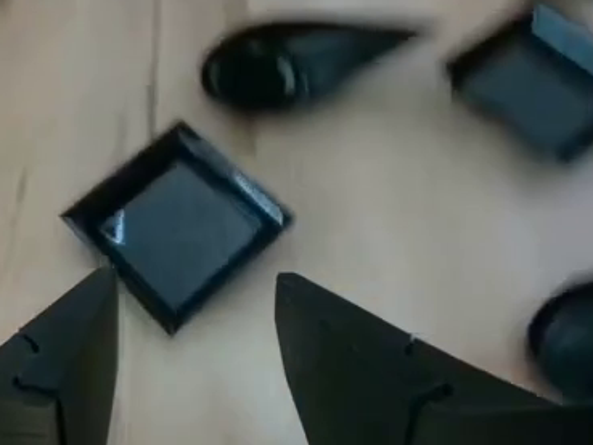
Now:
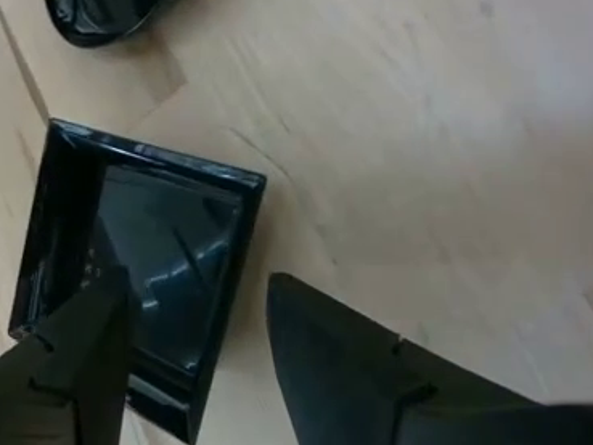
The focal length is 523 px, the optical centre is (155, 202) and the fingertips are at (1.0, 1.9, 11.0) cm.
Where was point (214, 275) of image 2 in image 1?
[227, 256]
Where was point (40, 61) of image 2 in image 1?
[171, 88]
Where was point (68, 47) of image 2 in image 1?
[200, 91]
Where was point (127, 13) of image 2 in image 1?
[249, 99]
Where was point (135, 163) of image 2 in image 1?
[204, 170]
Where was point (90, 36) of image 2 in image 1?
[218, 94]
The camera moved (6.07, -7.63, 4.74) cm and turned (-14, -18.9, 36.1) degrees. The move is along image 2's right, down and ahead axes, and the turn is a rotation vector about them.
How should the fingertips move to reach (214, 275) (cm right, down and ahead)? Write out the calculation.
Same point in image 1: (227, 256)
Lens distortion: small
Without the rotation = (227, 256) rotated by (14, 18.9, -36.1) degrees = (389, 16)
Shift in y = 16 - 275 = -259 px
Pixels from centre = 16 - 202 = -186 px
Depth = (focal length × move down - pixels from centre × move ahead) / shift = (523 × (-7.63) - (-186) × 4.74) / (-259) = (-3990.49 - (-881.64)) / (-259) = -3108.85 / (-259) = 12.0 cm
Right of the camera = (x - centre x) × depth / focal length = (214 - 155) × 12.0 / 523 = 1.4 cm
Down from the camera = (y - centre y) × depth / focal length = (275 - 202) × 12.0 / 523 = 1.7 cm
From the fingertips = (right, down, depth) - fingertips = (1.4, 1.7, 12.0) - (1.0, 1.9, 11.0) = (0.4, -0.2, 1.0) cm
Would closing now pinch that exact spot? maybe
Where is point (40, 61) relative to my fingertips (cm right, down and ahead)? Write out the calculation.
Same point in image 1: (171, 88)
Lens distortion: small
Without the rotation = (171, 88) rotated by (14, 18.9, -36.1) degrees = (224, -99)
Shift in x = 224 - 40 = 184 px
Pixels from centre = 224 - 155 = 69 px
Depth = (focal length × move right - pixels from centre × move ahead) / shift = (523 × 6.07 - 69 × 4.74) / 184 = (3174.61 - 327.06) / 184 = 2847.55 / 184 = 15.5 cm
Right of the camera = (x - centre x) × depth / focal length = (40 - 155) × 15.5 / 523 = -3.4 cm
Down from the camera = (y - centre y) × depth / focal length = (61 - 202) × 15.5 / 523 = -4.2 cm
From the fingertips = (right, down, depth) - fingertips = (-3.4, -4.2, 15.5) - (1.0, 1.9, 11.0) = (-4.4, -6.1, 4.5) cm
Would closing now pinch that exact spot? no
